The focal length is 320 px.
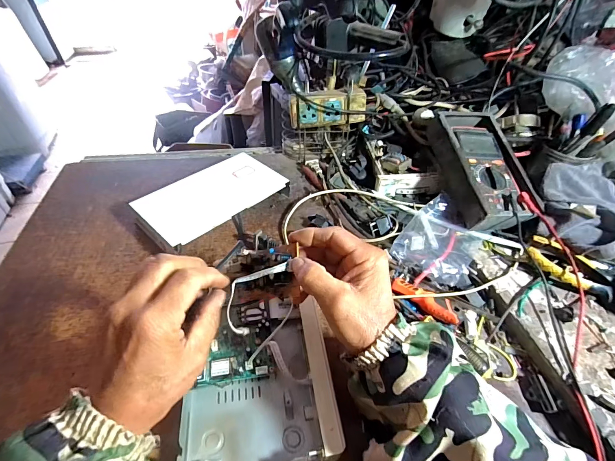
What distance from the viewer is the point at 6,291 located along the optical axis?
41.9 cm

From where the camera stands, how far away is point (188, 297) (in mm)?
248

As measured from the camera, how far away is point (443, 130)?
541 millimetres

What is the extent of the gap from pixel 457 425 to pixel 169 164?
0.62m

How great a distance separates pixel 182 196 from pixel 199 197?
2.7 centimetres

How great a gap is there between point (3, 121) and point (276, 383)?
2482mm

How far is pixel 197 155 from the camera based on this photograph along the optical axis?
0.70 metres

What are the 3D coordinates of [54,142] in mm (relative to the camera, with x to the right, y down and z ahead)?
(-1727, -603, 2215)

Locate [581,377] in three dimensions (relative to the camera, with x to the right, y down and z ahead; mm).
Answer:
(297, 159, 351)

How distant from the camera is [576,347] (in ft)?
1.20

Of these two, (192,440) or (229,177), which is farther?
(229,177)

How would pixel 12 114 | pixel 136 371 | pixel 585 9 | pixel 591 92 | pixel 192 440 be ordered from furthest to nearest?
pixel 12 114 → pixel 585 9 → pixel 591 92 → pixel 192 440 → pixel 136 371

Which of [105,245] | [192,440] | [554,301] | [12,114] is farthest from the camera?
[12,114]

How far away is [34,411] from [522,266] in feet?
1.97

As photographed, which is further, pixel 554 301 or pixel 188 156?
pixel 188 156

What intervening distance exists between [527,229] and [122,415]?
53.5 cm

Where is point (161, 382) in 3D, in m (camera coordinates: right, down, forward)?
(-0.107, 0.112, 0.239)

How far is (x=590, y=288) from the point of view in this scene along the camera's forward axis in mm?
416

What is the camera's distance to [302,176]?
633 millimetres

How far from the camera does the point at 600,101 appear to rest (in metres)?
0.54

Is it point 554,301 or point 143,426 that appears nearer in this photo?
point 143,426

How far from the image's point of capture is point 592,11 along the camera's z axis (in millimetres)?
685

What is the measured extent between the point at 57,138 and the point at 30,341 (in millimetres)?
2500
